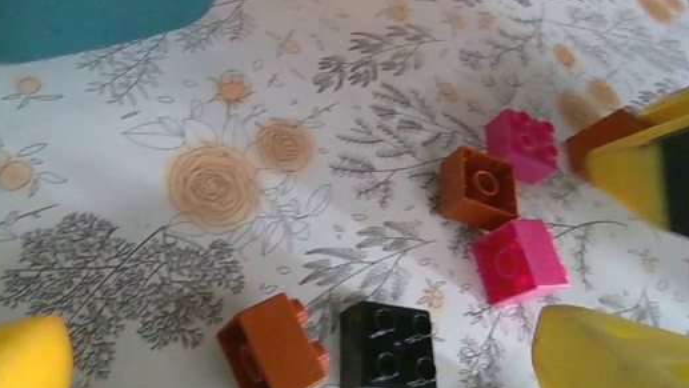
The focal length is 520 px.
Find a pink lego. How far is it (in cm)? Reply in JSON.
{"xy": [521, 267], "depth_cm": 22.7}
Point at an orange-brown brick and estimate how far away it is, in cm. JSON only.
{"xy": [276, 363], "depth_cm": 16.5}
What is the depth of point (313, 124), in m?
0.262
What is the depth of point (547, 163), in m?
0.277
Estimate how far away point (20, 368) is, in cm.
7.9
